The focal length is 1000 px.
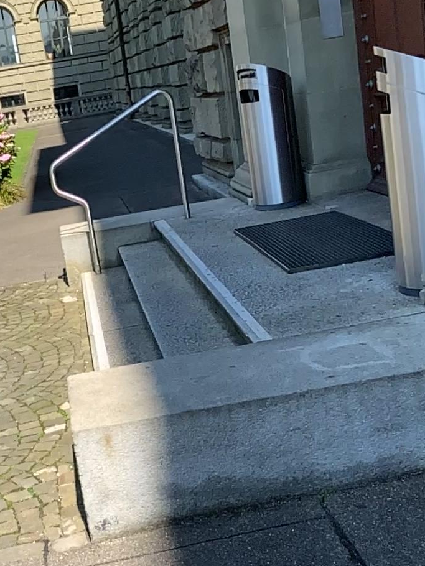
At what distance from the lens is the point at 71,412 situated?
3.41 m

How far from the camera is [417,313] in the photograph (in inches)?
156

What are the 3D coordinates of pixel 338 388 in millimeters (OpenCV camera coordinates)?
(415, 352, 3364)

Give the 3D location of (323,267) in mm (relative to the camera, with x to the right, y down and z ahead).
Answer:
(544, -76, 4990)

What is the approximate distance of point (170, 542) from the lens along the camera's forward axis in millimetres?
3242

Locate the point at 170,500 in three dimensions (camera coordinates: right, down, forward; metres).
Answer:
(-0.14, 0.73, 3.33)

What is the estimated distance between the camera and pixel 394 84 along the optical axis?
4122mm

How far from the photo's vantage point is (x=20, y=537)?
11.9ft

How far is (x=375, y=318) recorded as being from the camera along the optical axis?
4.04 m

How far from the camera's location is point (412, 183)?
4.16 meters

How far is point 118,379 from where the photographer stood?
11.6ft

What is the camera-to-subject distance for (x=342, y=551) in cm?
302
